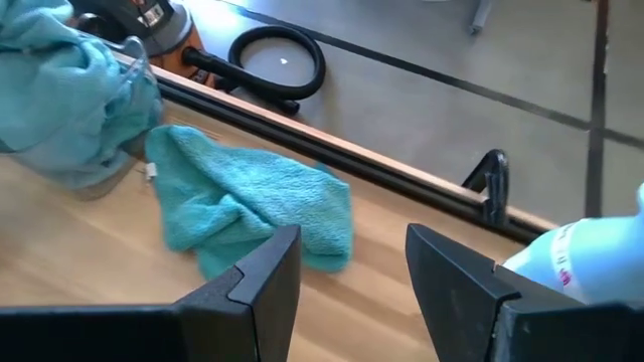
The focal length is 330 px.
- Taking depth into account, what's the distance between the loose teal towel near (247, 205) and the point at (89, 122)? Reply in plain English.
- Straight line: 18.2 cm.
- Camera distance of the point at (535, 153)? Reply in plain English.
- The point at (535, 153) sits about 153.9 cm away.
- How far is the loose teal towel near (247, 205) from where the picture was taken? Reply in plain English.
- Its depth is about 33.9 cm.
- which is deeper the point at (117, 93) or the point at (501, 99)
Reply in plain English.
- The point at (501, 99) is further.
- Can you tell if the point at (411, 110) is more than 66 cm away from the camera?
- Yes.
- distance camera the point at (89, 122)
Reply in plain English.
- Around 33.0 cm.
